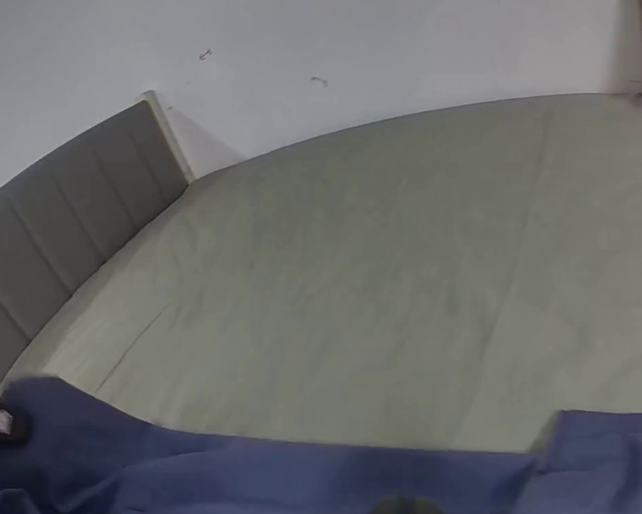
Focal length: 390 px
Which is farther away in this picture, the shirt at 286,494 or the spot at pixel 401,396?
The spot at pixel 401,396

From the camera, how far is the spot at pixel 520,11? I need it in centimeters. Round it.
Around 83 cm

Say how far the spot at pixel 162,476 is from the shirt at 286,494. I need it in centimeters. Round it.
Around 11 cm

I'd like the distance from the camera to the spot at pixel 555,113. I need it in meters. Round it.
Around 0.73 m

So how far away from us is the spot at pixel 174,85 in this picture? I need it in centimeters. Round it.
Around 127 cm

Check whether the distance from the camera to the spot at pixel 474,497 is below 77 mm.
No

